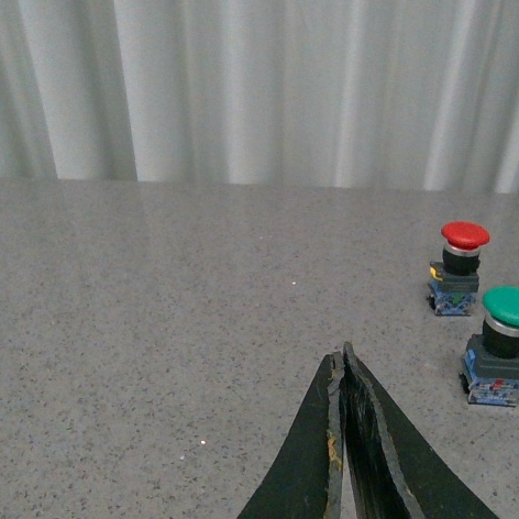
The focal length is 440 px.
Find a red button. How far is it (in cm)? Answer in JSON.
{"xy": [463, 235], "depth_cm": 34.8}
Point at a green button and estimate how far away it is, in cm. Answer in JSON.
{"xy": [515, 307], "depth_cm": 25.9}
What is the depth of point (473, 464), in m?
0.251
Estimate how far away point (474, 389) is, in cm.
28.7
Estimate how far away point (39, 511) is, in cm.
22.0
